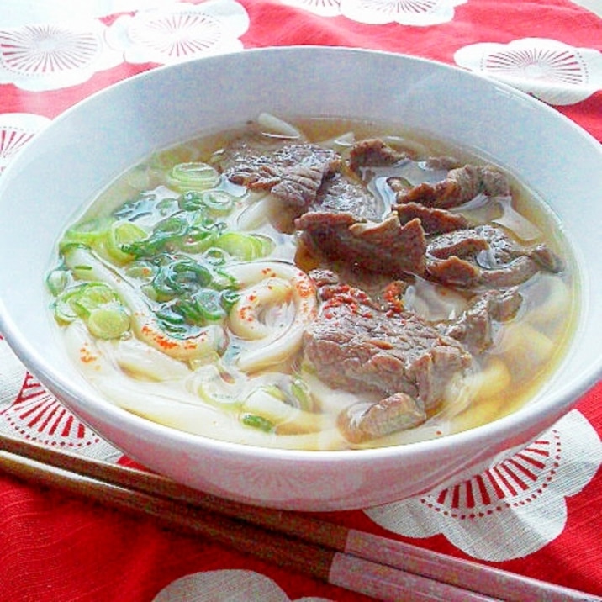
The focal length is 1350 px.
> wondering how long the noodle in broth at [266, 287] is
Maybe 164 mm.
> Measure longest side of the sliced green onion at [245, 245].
18 mm, roughly.
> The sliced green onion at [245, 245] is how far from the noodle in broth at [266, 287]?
Close to 23 mm.
